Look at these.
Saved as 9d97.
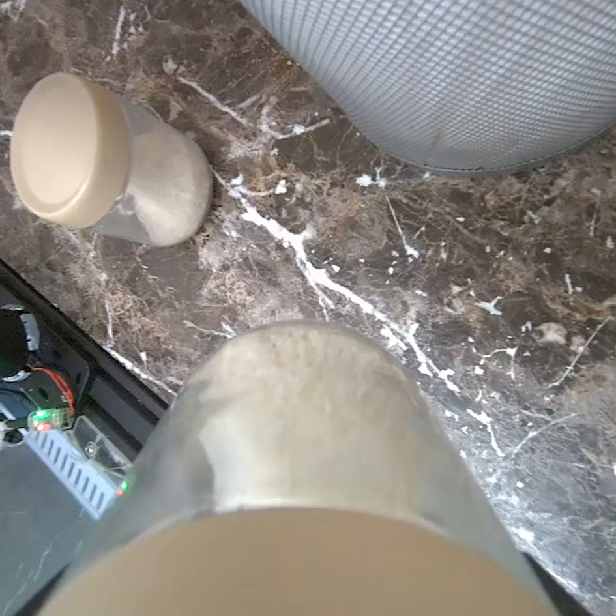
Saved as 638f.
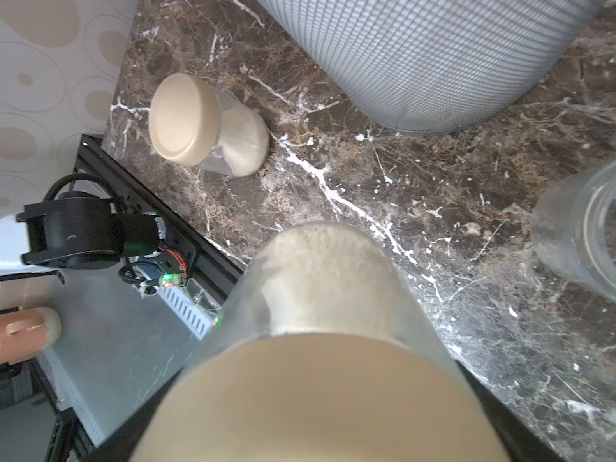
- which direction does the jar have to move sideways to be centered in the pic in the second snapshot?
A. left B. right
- B.
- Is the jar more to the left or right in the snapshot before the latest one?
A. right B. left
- B.
